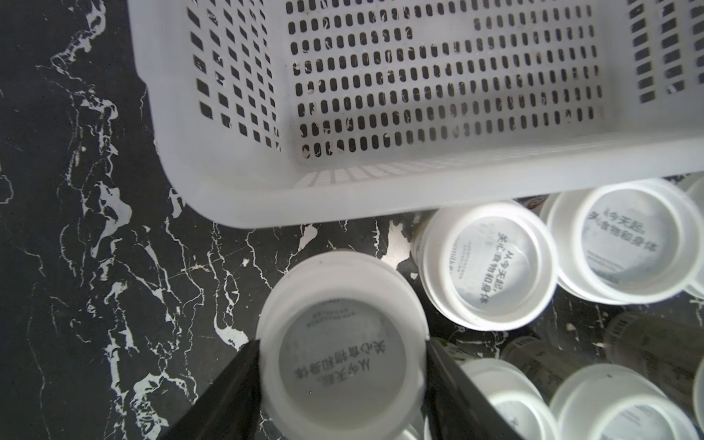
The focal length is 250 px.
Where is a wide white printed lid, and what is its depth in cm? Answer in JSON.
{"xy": [487, 254], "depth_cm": 13.7}
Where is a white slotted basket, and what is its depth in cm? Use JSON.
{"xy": [328, 109], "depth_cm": 19.6}
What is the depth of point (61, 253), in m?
0.200
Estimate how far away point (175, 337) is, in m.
0.201
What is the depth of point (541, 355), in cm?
17.8
